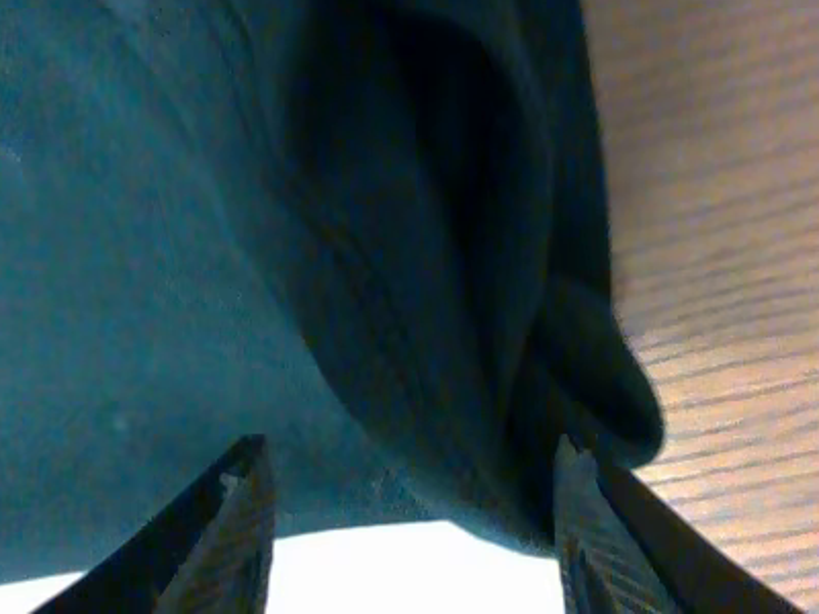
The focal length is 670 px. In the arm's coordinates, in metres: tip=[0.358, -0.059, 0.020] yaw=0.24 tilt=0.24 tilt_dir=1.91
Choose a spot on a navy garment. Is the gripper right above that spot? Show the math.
Navy garment: pixel (185, 201)
Spot straight below the gripper: (412, 412)
Gap right in the image ≈ -0.043 m
Gap up in the image ≈ 0.036 m
Image right, in the arm's axes = (cos(yaw), sin(yaw)) = (cos(0.24), sin(0.24)) = (0.971, 0.238)
Image up, in the arm's axes = (-sin(yaw), cos(yaw)) = (-0.238, 0.971)
Move = gap right × image right + gap up × image up = -0.043 × (0.971, 0.238) + 0.036 × (-0.238, 0.971) = (-0.050, 0.025) m
New position = tip + move = (0.358, -0.059) + (-0.050, 0.025) = (0.308, -0.034) m
Distance to move = √((-0.050)² + 0.025²) = 0.056 m
Lined up (within 0.02 m)? 0.056 ≥ 0.02, so no
